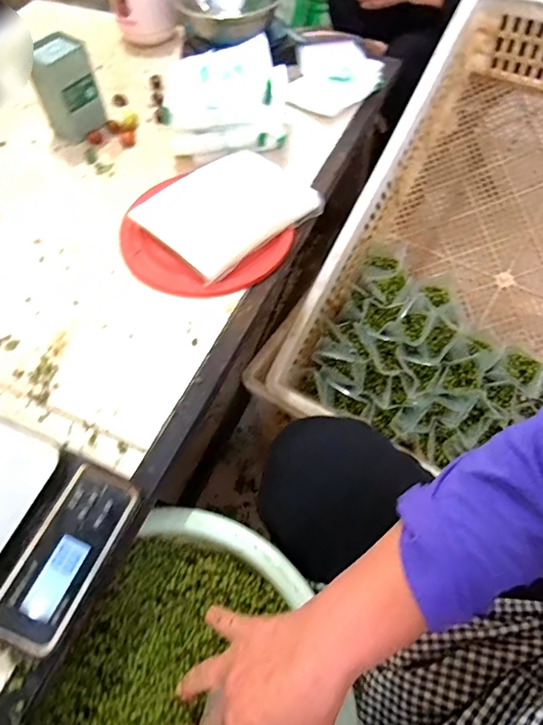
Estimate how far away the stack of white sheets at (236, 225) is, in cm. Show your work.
Opposite edges: (127, 216), (321, 200)
True size ~ 26.2 cm
Apparent size = sqrt((321 - 127)**2 + (216 - 200)**2) = 195 px
Focal length ~ 470 px
Distance = focal length * true size / apparent size = 470 * 26.2 / 195 = 63.1 cm
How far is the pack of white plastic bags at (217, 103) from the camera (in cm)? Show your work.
Opposite edges: (164, 94), (285, 94)
True size ~ 17.6 cm
Apparent size = 285 - 164 = 121 px
Distance = focal length * true size / apparent size = 470 * 17.6 / 121 = 68.4 cm
